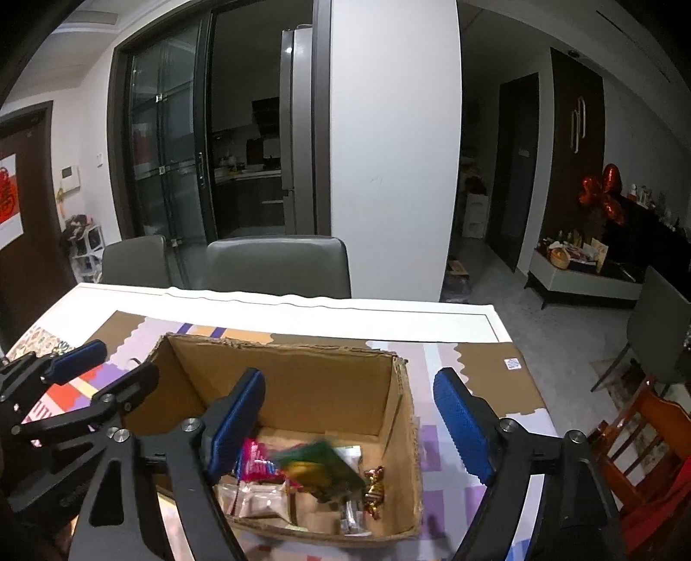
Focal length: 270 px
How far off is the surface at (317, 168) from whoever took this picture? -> 1.131 m
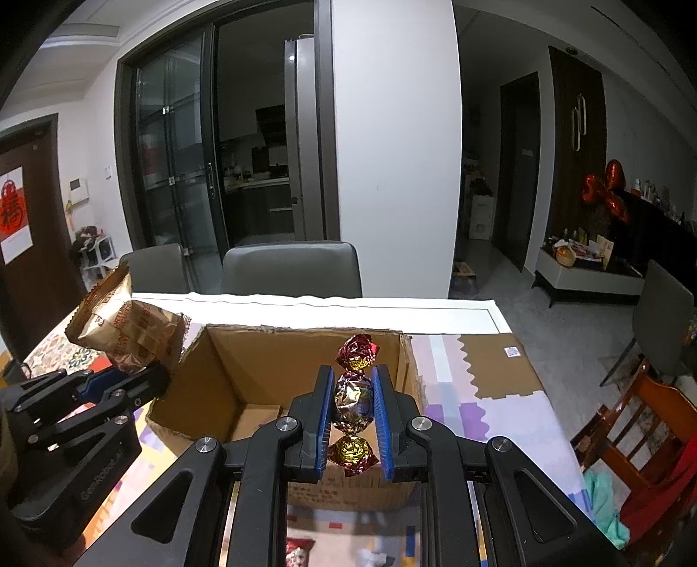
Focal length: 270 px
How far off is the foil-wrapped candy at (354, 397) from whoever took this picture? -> 0.102 m
